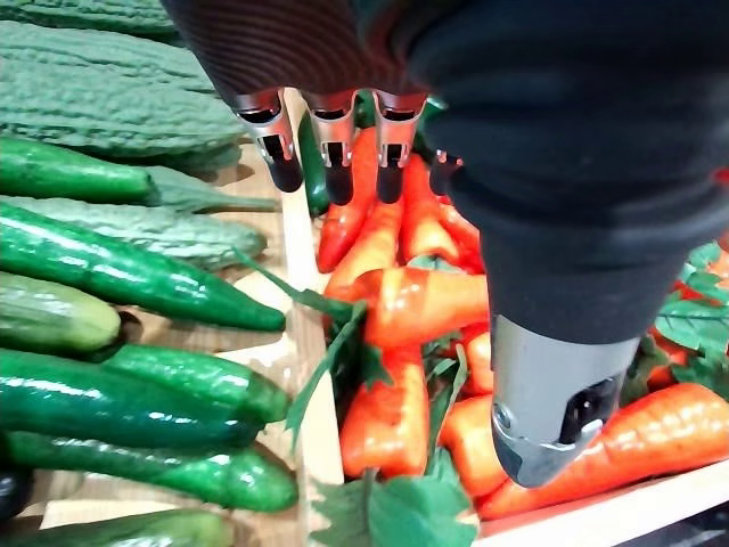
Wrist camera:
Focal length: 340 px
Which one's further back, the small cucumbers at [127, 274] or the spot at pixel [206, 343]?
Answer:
The spot at pixel [206, 343].
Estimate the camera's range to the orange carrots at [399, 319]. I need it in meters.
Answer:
0.169 m.
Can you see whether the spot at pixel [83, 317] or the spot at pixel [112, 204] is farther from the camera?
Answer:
The spot at pixel [112, 204].
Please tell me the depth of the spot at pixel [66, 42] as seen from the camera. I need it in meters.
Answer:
0.214 m.
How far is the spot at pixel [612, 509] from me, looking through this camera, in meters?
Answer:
0.164 m.
